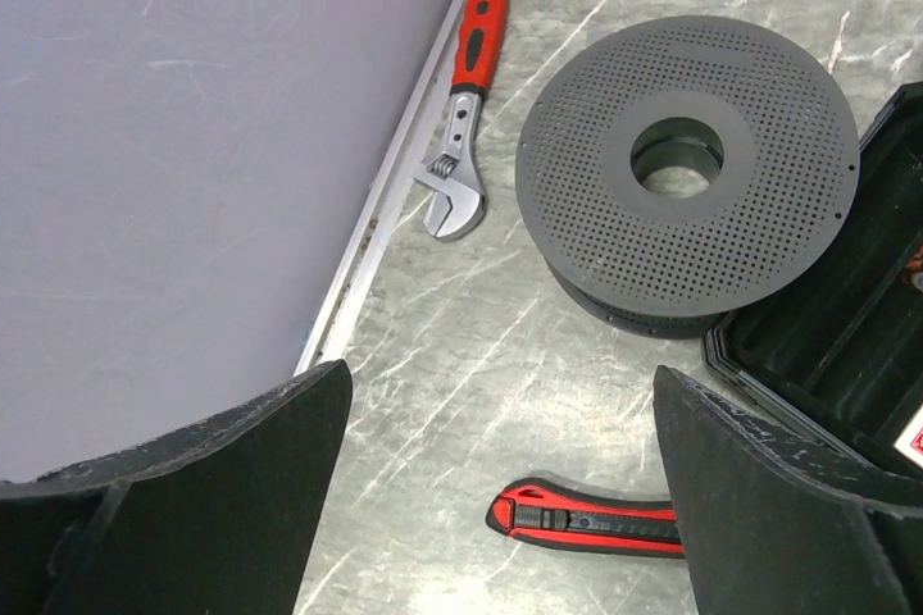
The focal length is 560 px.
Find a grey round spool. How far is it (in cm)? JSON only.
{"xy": [695, 92], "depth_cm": 33.9}
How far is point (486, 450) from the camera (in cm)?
38.0
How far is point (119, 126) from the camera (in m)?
0.29
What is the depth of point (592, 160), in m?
0.34
